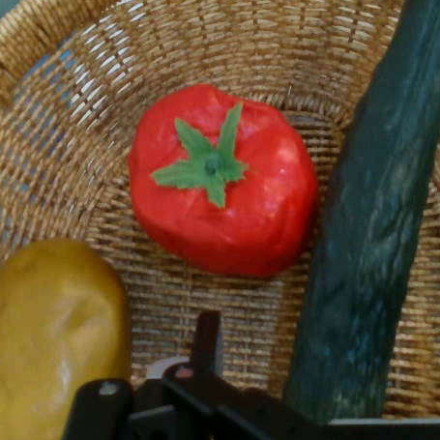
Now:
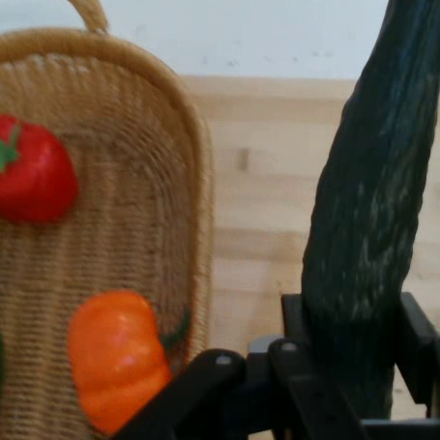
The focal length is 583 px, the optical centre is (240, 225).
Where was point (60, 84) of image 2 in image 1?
[270, 23]
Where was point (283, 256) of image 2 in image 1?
out of view
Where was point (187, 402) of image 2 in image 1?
on the gripper
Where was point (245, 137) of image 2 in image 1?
out of view
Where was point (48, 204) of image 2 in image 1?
[284, 254]
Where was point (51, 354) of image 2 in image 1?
out of view
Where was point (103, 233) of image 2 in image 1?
hidden
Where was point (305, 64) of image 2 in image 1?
out of view
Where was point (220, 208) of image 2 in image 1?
out of view
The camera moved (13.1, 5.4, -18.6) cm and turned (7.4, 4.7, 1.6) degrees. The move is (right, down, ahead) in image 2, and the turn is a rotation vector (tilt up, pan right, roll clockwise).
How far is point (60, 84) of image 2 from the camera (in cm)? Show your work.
Match in image 1: (270, 23)
Lens distortion: small
Without the rotation = (270, 23) rotated by (-7.4, -4.7, -1.6) degrees = (217, 104)
Shift in x = 217 - 60 = 157 px
Pixels from centre = 217 - 240 = -23 px
Depth = (focal length * move right - pixels from centre * move ahead) / shift = (583 * 13.1 - (-23) * (-18.6)) / 157 = (7637.3 - 427.8) / 157 = 7209.5 / 157 = 45.9 cm
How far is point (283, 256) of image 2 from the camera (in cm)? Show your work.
Match in image 1: out of view, so can't triangulate
Depth ~ 42.1 cm
